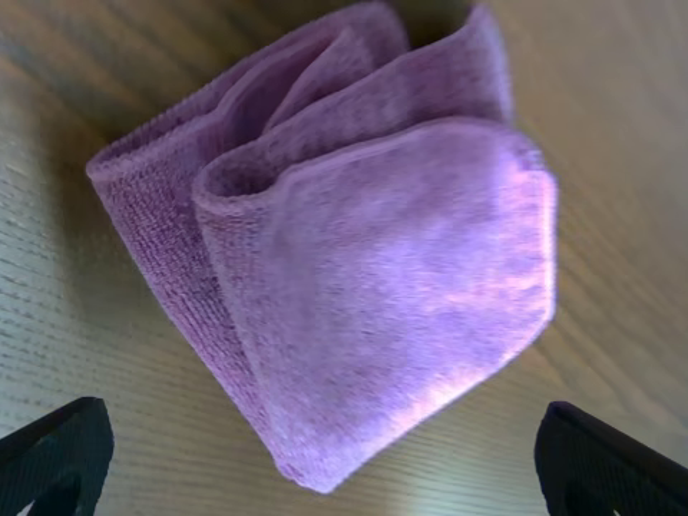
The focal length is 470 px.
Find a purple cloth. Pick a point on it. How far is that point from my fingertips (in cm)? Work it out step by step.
Where the fingertips would meet: at (314, 423), depth ≈ 9.5 cm
Purple cloth: at (330, 199), depth ≈ 14.5 cm
Forward = object depth - fingertip depth = 14.5 - 9.5 = 5.0 cm
Right of the fingertips ≈ 0.4 cm
Down from the fingertips ≈ -5.2 cm
Straight-line distance = √(forward² + right² + down²) = √(5.0² + 0.4² + (-5.2)²) = 7.2 cm
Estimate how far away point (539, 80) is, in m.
0.215
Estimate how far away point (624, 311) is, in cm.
30.9
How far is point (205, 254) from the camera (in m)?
0.136
